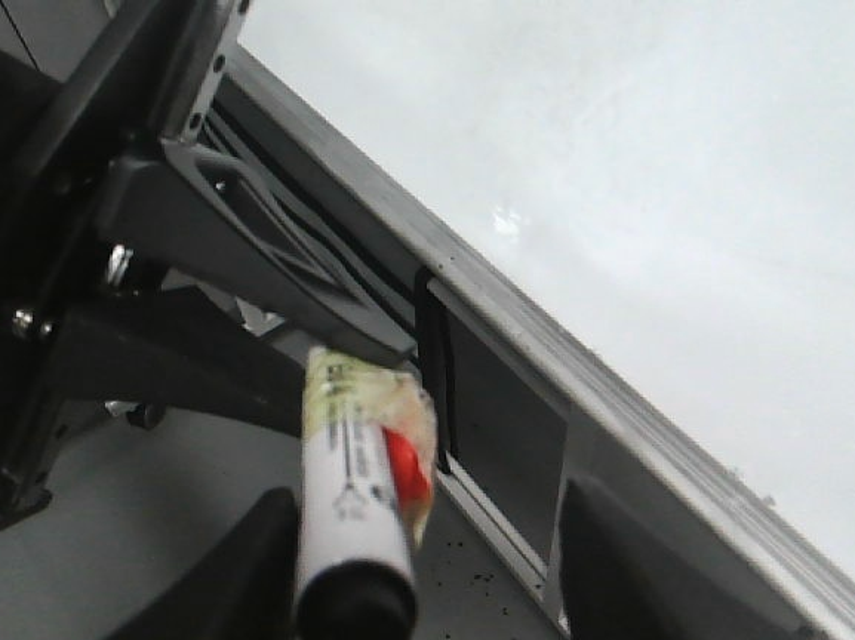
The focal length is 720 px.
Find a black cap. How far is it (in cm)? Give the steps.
Pixel: (359, 606)
Edge pixels: (297, 623), (414, 623)
Size in the image = 414 − 297 = 117 px
Real size ≈ 1.4 cm
Depth = focal length × real size / size in the image = 720 × 1.4 / 117 = 8.6 cm
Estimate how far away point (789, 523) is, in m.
0.24
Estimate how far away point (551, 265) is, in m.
0.30
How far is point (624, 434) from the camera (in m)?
0.27
